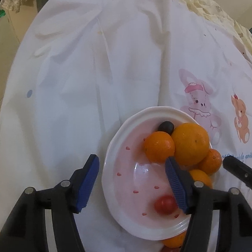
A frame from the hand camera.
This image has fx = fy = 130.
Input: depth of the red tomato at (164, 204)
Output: 0.149 m
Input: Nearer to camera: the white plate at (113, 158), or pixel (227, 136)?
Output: The white plate at (113, 158)
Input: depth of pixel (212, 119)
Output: 0.230 m
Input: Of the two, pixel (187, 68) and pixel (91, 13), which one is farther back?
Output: Pixel (187, 68)
